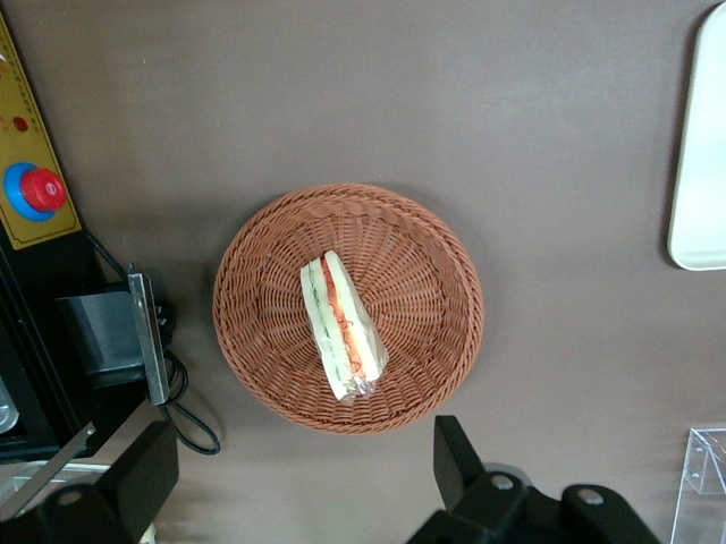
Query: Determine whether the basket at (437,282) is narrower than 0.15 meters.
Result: No.
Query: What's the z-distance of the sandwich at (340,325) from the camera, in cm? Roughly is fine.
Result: 44 centimeters.
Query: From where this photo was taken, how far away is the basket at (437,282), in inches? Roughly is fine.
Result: 20 inches.
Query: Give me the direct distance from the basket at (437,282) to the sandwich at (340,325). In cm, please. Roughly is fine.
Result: 13 centimeters.
